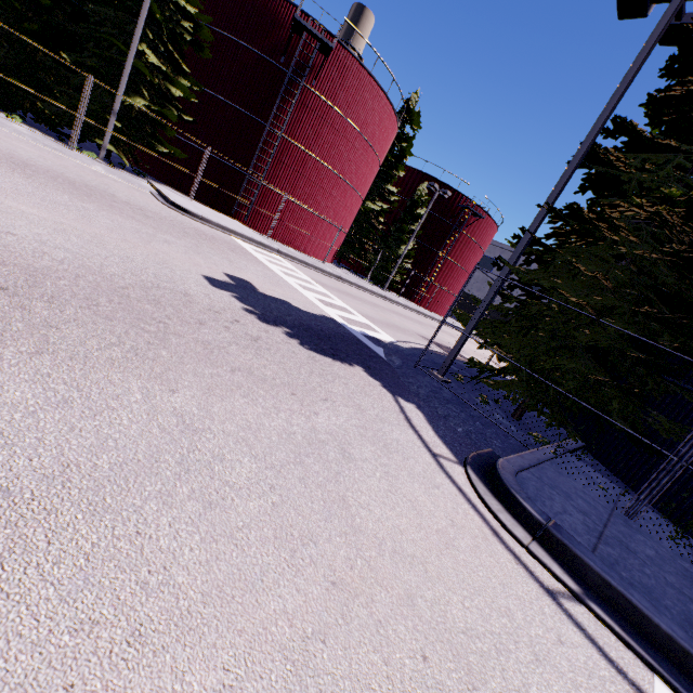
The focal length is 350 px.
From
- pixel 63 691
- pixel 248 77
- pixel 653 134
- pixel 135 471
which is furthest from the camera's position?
pixel 248 77

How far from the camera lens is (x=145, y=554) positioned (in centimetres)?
205

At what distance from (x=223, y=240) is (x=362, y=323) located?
665cm

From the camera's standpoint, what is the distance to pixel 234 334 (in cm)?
577

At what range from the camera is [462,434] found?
684 cm

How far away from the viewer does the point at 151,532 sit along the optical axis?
2189mm

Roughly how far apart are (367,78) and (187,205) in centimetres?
1507

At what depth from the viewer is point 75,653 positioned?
1.55m

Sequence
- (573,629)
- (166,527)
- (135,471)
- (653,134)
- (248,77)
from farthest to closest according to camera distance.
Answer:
(248,77) → (653,134) → (573,629) → (135,471) → (166,527)

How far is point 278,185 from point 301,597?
79.9 feet

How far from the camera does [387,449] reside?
186 inches

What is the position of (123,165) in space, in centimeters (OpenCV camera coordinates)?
(-1308, -1067, 2038)

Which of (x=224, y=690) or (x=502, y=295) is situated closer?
(x=224, y=690)

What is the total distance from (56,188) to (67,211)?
2061 millimetres

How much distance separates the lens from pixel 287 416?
4.25 metres

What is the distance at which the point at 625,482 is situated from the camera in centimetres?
930

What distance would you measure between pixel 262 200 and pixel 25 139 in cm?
1213

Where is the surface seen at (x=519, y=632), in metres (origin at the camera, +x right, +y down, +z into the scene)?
(1.46, 2.42, 2.93)

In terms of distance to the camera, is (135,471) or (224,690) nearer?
(224,690)

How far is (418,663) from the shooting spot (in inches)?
89.4

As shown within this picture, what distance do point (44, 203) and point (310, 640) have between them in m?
9.14

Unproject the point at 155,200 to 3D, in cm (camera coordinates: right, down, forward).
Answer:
(-811, -618, 1470)

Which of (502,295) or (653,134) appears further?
(502,295)
